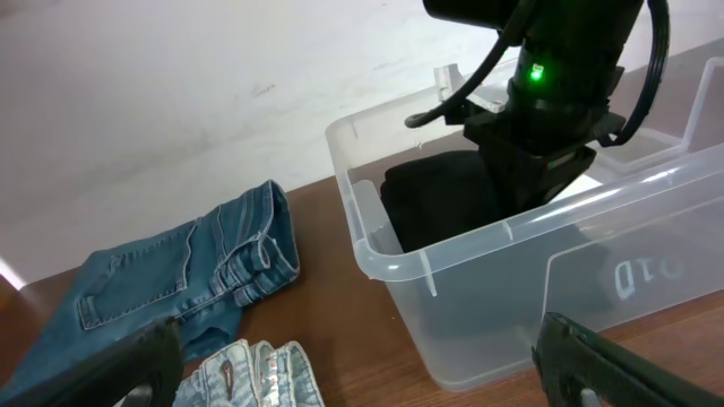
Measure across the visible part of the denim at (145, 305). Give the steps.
True span ≈ 30.7 cm
Opposite edges: (24, 356), (294, 244)
Span in pixels = √((294 − 24)² + (356 − 244)²) = 292 px
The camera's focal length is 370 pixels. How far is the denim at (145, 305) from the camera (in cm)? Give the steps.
Distance from the camera = focal length × true span ÷ span in pixels = 370 × 30.7 ÷ 292 = 38.9 cm
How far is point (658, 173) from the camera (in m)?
0.17
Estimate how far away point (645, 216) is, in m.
0.20
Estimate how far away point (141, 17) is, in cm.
50.4
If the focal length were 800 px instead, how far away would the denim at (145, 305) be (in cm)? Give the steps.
Distance from the camera = focal length × true span ÷ span in pixels = 800 × 30.7 ÷ 292 = 84.1 cm
